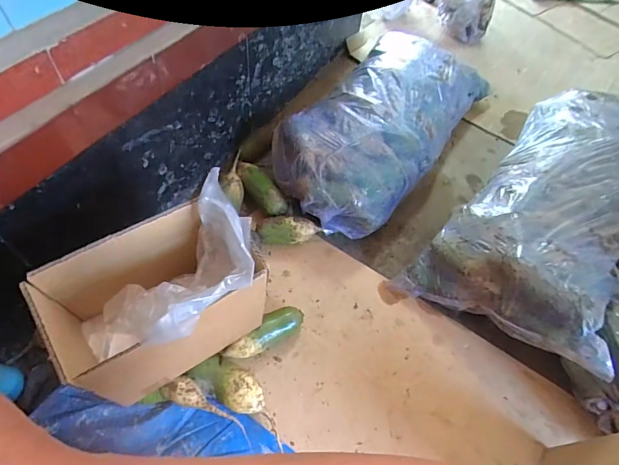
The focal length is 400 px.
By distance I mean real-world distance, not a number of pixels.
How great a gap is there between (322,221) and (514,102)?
736 millimetres

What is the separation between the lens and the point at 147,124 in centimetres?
71.4

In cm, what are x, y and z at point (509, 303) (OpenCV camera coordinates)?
(34.1, 12.0, 68.0)

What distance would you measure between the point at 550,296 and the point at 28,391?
887mm

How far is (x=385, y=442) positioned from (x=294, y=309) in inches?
11.09

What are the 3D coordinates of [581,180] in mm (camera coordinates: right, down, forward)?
(489, -93, 716)

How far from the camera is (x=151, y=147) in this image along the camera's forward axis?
75.2cm

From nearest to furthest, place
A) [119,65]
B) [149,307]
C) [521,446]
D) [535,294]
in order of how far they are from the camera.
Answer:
[149,307], [119,65], [535,294], [521,446]

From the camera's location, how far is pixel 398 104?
0.886m

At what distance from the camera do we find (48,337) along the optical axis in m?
0.447

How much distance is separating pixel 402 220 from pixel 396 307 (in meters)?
0.221

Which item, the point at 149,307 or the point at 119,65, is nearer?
the point at 149,307

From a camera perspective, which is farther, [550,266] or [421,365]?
[421,365]

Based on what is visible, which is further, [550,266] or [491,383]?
[491,383]

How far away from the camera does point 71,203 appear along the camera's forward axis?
66.7cm

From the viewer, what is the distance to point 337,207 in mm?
790

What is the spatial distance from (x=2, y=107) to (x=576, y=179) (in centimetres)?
89.5

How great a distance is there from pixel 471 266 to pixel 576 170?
0.260m

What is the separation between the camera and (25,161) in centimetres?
53.1

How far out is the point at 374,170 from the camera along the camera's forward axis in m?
0.809

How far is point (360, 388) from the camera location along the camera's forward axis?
747 mm

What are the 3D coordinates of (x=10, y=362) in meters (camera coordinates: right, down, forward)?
(-0.541, 0.234, 0.720)

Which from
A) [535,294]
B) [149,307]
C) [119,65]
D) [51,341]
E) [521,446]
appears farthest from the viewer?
[521,446]
